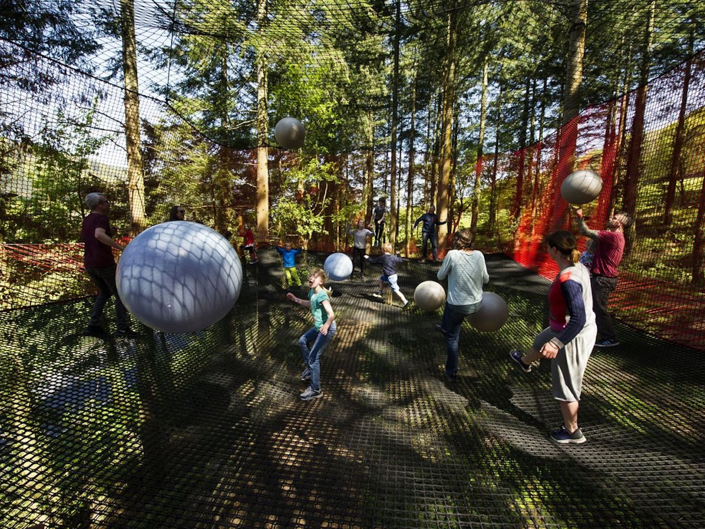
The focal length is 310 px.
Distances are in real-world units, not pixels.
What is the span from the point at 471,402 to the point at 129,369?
369 centimetres

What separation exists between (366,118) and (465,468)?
1525 cm

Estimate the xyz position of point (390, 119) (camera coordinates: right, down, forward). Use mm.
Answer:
(2239, -8659, 18533)

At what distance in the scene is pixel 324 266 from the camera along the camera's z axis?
6.69m

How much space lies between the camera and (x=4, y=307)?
5999 mm

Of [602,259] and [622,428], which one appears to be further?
[602,259]

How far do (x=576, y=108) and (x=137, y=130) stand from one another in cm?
973

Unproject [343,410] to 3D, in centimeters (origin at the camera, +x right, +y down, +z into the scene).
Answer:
(-9, 140, 297)

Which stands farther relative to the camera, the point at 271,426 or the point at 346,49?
the point at 346,49

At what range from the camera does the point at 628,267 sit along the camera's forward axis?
7976 mm

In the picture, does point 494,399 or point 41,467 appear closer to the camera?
point 41,467

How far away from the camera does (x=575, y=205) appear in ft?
15.3

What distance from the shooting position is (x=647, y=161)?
7004mm

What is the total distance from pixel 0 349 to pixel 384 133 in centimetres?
2248

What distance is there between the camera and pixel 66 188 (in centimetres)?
756

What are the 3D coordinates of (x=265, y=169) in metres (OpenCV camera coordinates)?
(-2.88, -3.13, 10.22)

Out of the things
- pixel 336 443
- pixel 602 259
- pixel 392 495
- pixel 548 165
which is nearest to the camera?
pixel 392 495

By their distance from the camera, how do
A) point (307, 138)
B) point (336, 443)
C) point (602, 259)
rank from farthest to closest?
point (307, 138), point (602, 259), point (336, 443)

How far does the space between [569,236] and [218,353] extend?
3.96 metres

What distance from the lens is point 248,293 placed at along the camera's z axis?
6.73m

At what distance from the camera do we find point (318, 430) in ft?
8.68

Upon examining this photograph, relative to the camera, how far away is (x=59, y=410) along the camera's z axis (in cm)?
271

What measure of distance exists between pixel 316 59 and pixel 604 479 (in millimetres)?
8085
